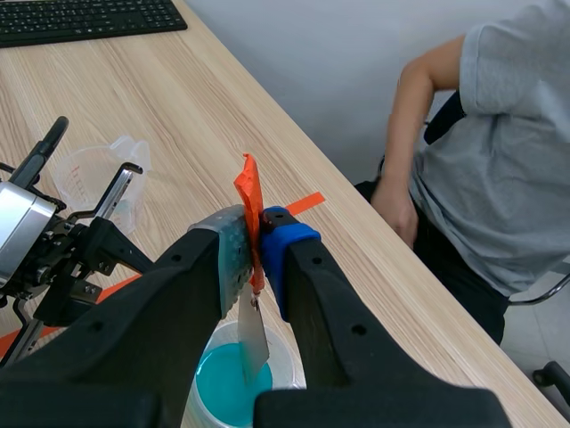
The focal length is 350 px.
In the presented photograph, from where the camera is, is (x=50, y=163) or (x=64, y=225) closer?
(x=64, y=225)

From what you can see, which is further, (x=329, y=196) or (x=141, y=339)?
(x=329, y=196)

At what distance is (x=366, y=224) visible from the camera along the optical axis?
1.796 ft

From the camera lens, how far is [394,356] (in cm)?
6.1

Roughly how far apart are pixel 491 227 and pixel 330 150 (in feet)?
1.893

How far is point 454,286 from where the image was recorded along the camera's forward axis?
736mm

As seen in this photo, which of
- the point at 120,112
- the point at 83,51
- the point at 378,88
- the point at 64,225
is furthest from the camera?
the point at 378,88

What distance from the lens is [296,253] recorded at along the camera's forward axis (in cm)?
9.4

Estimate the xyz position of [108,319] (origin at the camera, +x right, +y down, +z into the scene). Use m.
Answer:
(-0.034, 0.020, 0.065)

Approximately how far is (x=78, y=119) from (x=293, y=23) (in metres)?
0.555

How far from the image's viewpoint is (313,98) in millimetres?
1001

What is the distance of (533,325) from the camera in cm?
135.6

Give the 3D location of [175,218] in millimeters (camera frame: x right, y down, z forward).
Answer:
(-158, 8, 479)

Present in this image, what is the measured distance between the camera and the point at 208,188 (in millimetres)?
519

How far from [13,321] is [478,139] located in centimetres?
77.4

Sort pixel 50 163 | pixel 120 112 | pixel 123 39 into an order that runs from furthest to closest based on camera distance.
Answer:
1. pixel 123 39
2. pixel 120 112
3. pixel 50 163

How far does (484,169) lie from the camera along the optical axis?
25.63 inches

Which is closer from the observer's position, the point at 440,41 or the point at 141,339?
the point at 141,339

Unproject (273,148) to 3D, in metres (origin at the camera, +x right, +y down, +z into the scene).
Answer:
(-0.028, -0.109, 0.597)

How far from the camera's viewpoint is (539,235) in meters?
0.632

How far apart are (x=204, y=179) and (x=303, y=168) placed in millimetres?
163

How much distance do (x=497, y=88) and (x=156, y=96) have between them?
22.76 inches

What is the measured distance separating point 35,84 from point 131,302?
659 mm
